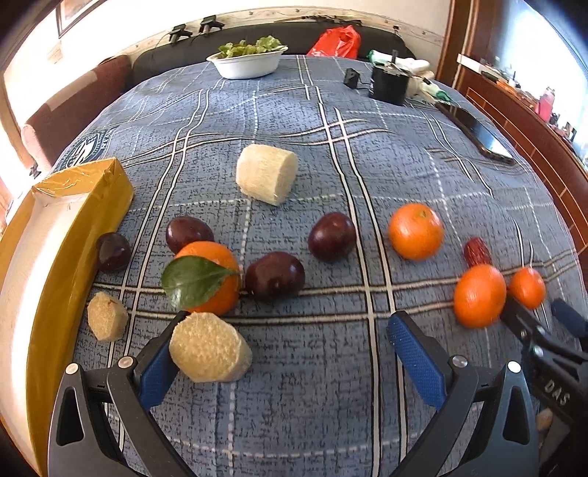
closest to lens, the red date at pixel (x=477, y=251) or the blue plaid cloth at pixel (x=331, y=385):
blue plaid cloth
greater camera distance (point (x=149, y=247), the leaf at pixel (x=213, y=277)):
point (x=149, y=247)
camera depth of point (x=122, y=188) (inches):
5.6
